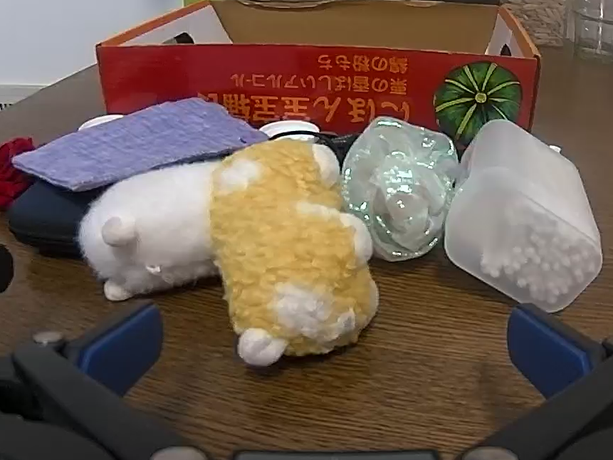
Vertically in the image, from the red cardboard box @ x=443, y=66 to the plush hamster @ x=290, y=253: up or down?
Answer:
down
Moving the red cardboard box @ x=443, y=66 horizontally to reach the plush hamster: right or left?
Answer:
left
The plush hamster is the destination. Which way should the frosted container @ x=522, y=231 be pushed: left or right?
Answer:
left
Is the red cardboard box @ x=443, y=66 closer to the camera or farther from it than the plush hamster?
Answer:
farther
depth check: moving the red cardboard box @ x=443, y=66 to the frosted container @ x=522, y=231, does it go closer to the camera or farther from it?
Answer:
closer
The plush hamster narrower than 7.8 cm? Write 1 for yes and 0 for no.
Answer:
1
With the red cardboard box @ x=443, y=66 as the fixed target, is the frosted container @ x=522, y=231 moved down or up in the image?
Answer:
up
